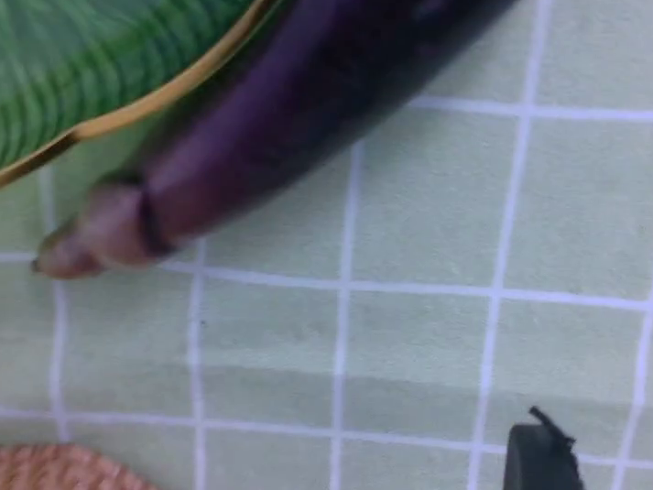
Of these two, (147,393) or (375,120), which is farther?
(147,393)

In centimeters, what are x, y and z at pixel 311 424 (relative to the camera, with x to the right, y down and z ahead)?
(-0.4, 5.2, 23.7)

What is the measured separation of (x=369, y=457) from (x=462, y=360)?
0.040 meters

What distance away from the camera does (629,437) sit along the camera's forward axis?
224 millimetres

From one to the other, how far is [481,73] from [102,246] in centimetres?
10.3

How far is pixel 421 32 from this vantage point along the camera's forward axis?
168 mm

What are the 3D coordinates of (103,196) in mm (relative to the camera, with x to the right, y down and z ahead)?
(-54, -12, 202)

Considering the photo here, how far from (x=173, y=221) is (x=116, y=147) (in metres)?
0.037

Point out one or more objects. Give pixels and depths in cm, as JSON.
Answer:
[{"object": "dark purple eggplant", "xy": [315, 74], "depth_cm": 17.3}]

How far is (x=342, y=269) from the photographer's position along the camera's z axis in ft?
0.739

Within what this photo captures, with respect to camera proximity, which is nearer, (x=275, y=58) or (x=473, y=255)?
(x=275, y=58)

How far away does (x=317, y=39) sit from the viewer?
17.0cm

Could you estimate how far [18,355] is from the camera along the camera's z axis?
9.56 inches

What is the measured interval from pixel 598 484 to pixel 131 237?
0.144m

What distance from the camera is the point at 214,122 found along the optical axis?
18.1 centimetres

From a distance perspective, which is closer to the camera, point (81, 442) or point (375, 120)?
point (375, 120)

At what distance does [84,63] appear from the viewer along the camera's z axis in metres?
0.203

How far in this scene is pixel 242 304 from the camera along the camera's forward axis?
0.231 meters
